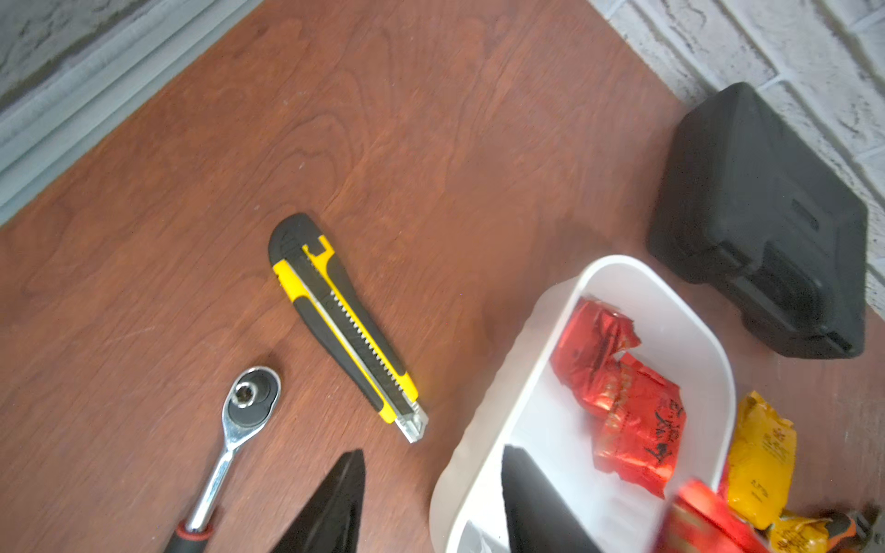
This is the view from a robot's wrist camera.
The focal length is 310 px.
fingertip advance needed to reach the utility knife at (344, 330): 0.11 meters.
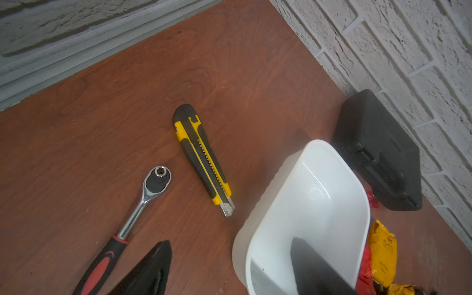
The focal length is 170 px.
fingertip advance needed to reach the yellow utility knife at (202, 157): 0.14 meters.
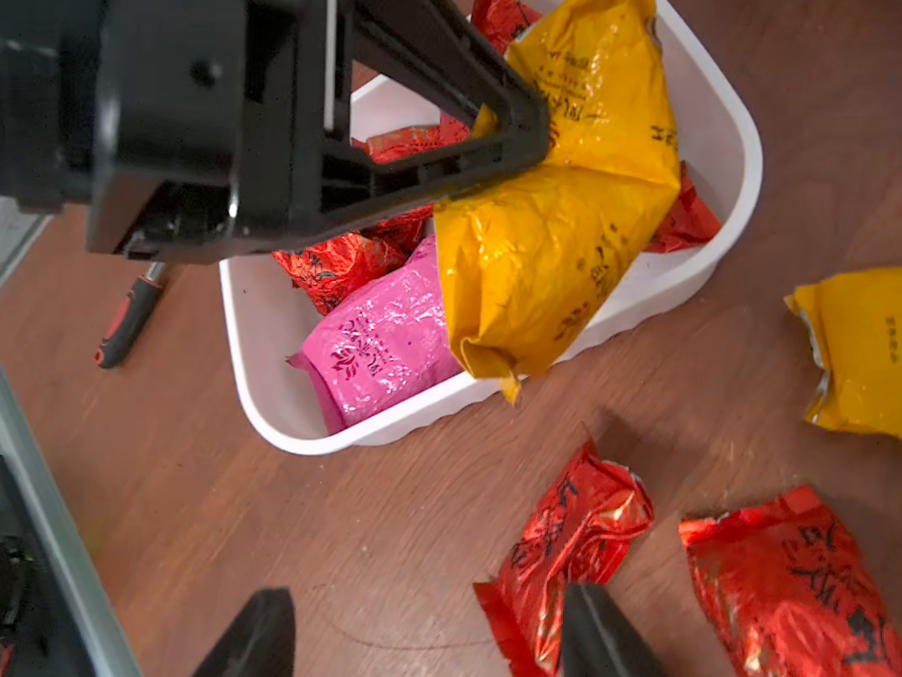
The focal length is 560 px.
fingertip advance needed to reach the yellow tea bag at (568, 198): 0.07 meters.
